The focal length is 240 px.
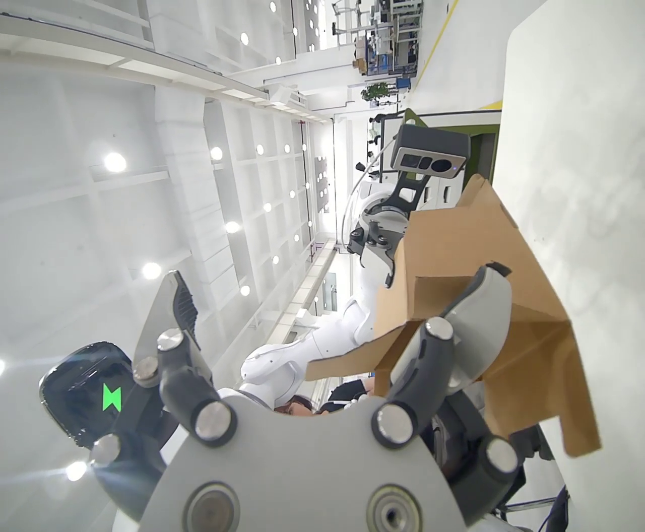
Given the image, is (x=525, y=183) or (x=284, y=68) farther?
(x=284, y=68)

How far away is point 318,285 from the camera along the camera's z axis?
6727 millimetres

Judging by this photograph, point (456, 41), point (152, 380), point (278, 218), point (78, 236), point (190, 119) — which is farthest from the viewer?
point (278, 218)

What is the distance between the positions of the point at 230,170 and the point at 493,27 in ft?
14.712

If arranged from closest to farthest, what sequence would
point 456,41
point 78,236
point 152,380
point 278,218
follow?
point 152,380, point 456,41, point 78,236, point 278,218

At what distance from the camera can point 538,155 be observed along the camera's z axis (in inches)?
13.44

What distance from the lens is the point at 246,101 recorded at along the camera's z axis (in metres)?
4.824

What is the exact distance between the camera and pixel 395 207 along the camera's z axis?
0.967 ft

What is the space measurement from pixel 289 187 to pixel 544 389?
6.645 m

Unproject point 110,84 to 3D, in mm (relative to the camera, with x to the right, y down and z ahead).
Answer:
(-3118, -2515, 3407)

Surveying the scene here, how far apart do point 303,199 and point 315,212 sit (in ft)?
1.723

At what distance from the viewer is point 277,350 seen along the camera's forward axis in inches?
22.52

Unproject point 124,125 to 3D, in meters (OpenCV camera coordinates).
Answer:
(-3.010, -1.977, 3.639)

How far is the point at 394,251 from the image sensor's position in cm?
21.9

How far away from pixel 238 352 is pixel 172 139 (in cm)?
429.0

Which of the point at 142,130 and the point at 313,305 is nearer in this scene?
the point at 142,130

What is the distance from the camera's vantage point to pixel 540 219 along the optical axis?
0.340 meters

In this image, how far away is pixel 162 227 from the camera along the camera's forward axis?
4.209 m

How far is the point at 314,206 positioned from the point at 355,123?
2.416 m

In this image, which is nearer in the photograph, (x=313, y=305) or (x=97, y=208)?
(x=97, y=208)

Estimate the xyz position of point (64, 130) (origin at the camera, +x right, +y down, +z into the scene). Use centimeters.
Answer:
(-340.9, -162.4, 300.4)

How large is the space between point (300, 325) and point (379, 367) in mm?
6351

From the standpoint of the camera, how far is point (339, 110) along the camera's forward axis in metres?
5.842
